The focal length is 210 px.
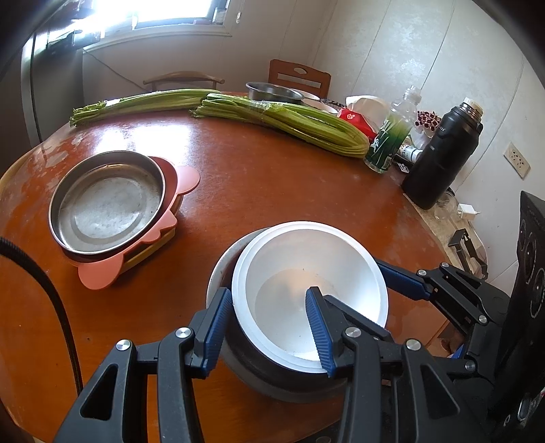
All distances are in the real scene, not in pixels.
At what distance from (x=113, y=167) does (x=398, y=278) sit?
312 millimetres

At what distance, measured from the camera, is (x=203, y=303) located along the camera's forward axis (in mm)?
171

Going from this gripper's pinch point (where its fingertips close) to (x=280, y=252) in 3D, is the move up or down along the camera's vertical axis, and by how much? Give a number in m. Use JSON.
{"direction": "up", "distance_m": 0.023}

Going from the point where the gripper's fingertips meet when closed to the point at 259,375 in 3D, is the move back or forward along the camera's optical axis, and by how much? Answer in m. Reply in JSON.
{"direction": "back", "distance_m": 0.021}

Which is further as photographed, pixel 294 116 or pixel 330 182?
pixel 294 116

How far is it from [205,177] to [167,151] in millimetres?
102

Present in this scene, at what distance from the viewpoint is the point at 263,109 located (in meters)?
0.384

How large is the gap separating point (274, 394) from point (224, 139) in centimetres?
38.4

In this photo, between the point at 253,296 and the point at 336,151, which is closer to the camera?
the point at 253,296

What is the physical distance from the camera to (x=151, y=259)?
18.2 cm

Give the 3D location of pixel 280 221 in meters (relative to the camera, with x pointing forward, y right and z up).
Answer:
(0.254, 0.011, 0.020)

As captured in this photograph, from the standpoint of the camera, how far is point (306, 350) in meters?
0.137

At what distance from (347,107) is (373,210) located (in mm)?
316

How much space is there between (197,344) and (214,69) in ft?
4.681

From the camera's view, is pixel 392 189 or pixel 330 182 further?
pixel 392 189

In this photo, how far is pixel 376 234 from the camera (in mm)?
290

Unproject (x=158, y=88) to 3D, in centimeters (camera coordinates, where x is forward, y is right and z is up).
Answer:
(88.8, -68.1, 90.6)

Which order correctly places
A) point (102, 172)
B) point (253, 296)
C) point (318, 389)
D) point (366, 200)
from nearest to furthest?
point (318, 389) < point (253, 296) < point (102, 172) < point (366, 200)

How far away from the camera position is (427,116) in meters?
0.509

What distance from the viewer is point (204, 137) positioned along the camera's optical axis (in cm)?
34.4

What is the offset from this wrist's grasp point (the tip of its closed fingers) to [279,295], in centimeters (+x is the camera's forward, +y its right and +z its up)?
(3.1, 0.7, -1.0)

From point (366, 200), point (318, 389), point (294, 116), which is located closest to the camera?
point (318, 389)

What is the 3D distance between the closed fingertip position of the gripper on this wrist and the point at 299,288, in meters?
0.045

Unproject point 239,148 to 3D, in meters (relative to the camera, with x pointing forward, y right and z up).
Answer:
(0.341, -0.054, 0.158)

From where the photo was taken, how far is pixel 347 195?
0.332m

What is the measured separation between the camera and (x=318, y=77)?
1008 mm

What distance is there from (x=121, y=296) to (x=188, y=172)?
14.2 centimetres
